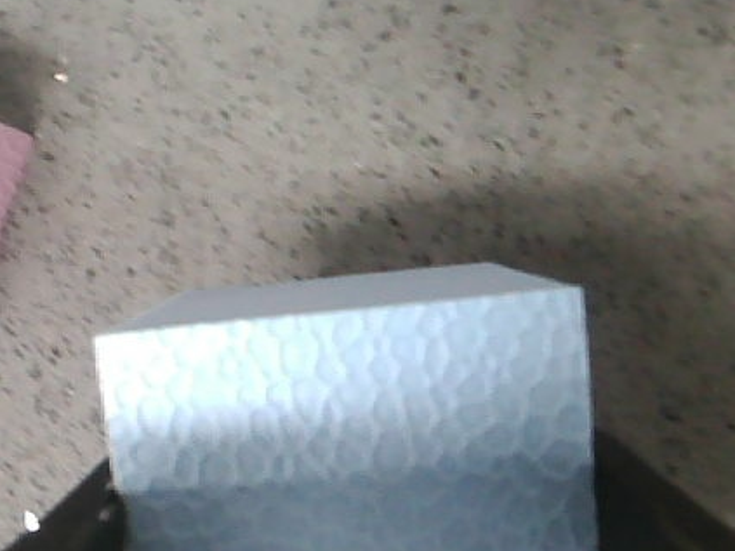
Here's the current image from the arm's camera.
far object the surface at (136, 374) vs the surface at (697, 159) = the surface at (697, 159)
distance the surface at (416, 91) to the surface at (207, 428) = 12.4 centimeters
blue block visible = yes
